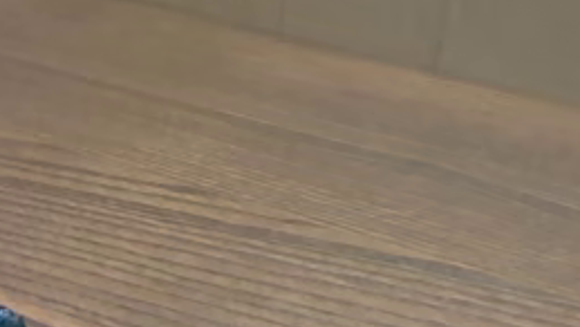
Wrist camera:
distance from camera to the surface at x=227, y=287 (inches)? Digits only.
15.1
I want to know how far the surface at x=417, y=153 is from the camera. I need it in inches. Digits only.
20.2
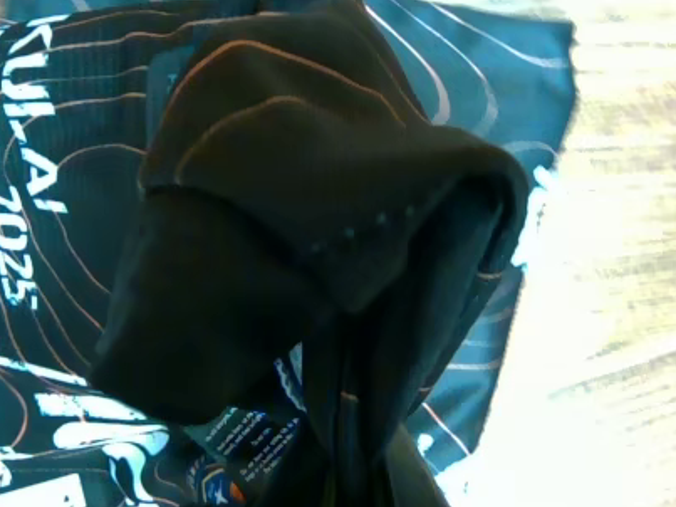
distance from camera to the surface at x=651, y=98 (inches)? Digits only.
7.9
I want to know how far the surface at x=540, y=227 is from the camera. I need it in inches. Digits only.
8.4
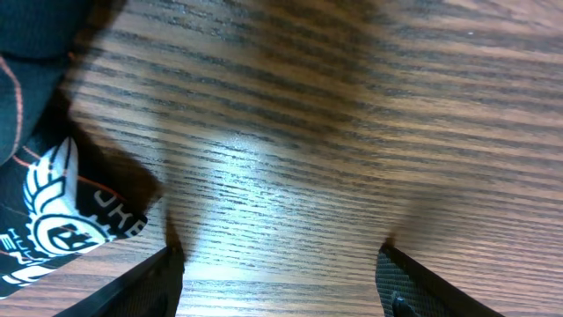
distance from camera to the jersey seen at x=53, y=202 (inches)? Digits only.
2.6
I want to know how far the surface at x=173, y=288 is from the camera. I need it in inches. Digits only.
3.5
